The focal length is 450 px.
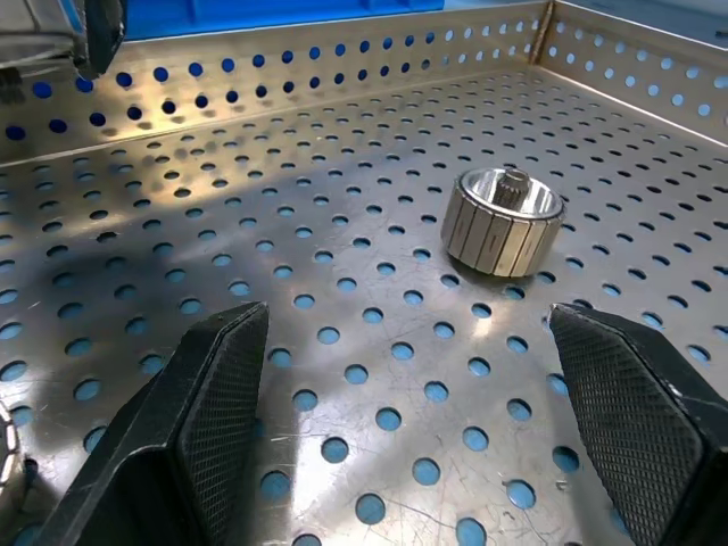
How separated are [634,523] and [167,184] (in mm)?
190

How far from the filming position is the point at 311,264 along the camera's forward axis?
0.517ft

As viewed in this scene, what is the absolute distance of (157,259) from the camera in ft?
0.509

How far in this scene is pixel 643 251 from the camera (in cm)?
17.6

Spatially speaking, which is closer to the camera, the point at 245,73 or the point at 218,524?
the point at 218,524

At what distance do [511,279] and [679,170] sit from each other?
5.97 inches

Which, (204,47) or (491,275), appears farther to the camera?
(204,47)

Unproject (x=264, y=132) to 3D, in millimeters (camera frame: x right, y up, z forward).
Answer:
(-48, 75, 231)

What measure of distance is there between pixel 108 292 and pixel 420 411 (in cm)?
10.3

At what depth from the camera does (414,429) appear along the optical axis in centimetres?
11.1

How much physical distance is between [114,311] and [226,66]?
0.478 feet

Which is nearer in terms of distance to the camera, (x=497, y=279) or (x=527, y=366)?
(x=527, y=366)

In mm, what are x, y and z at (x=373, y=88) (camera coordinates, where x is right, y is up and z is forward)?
(10, 119, 279)

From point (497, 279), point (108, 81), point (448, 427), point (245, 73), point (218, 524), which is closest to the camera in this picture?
point (218, 524)

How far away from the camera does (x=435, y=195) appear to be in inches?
7.78

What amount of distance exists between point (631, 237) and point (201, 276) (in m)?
0.170

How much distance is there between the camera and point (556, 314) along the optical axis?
0.099 m

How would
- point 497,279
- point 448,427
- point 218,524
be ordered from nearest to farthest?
1. point 218,524
2. point 448,427
3. point 497,279

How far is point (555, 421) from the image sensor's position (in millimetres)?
114

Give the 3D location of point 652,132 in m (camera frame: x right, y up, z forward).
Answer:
(0.179, 0.088, 0.267)

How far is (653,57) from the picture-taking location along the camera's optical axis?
0.920 ft

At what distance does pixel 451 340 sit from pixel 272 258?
0.068 metres

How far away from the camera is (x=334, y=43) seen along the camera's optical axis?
24.6cm
